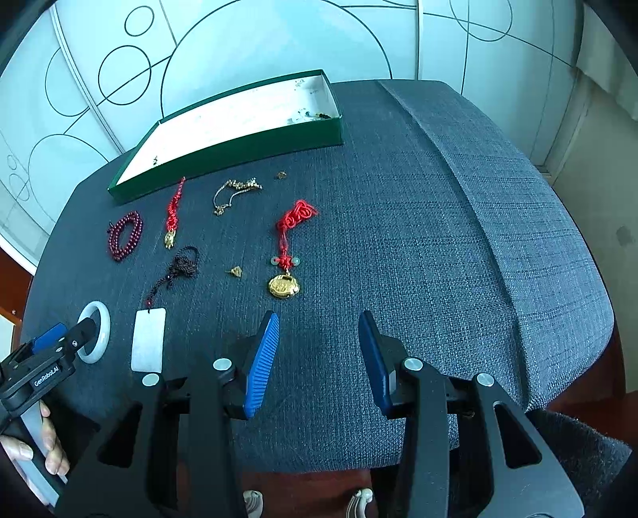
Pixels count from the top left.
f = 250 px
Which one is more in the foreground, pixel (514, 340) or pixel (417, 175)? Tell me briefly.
Pixel (514, 340), it seems.
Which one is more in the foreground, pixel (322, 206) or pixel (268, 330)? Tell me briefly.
Pixel (268, 330), it seems.
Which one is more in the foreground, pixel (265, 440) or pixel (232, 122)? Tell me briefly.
Pixel (265, 440), it seems.
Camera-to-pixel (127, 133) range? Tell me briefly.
Around 0.40m.
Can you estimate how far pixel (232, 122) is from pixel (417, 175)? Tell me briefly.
I'd say 0.29m.
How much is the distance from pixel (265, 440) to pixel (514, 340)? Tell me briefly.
Looks like 0.18m.
